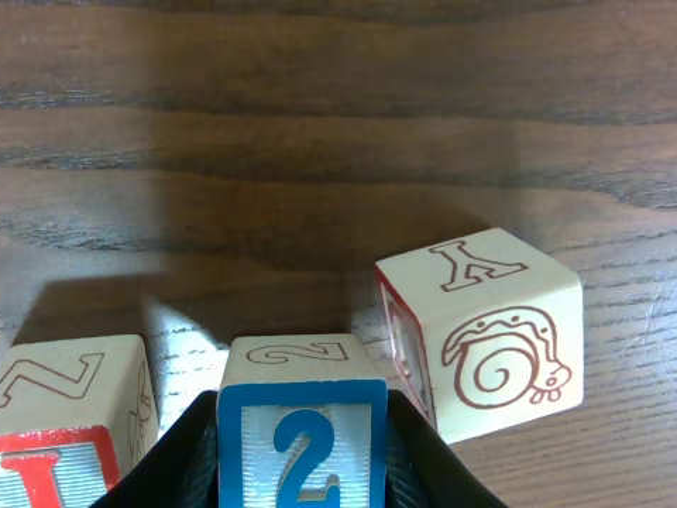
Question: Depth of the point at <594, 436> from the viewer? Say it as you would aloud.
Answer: Fourteen centimetres.

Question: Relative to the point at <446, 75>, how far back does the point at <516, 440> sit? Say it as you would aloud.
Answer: Four centimetres.

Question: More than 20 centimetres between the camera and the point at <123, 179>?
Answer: Nope.

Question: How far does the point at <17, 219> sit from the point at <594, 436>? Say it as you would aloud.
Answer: Sixteen centimetres.

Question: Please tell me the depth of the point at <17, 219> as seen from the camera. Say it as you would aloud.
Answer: Nine centimetres.

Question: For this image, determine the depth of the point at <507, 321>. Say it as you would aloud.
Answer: Eight centimetres.

